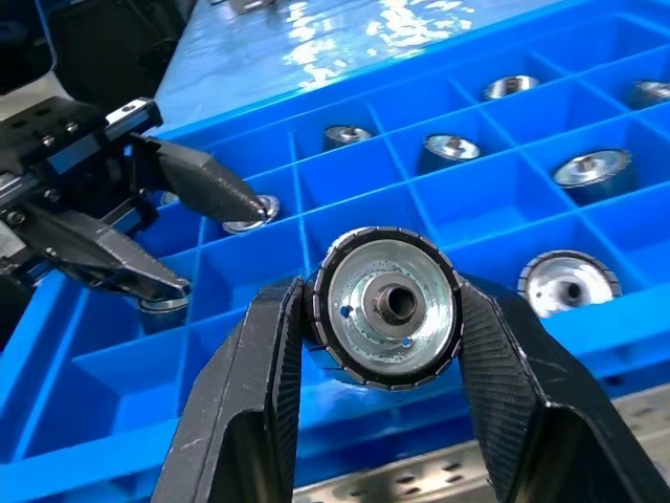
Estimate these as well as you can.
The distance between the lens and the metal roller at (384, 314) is 3.8 inches.
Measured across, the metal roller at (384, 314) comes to 1.4 inches.
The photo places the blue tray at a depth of 7.1 inches.
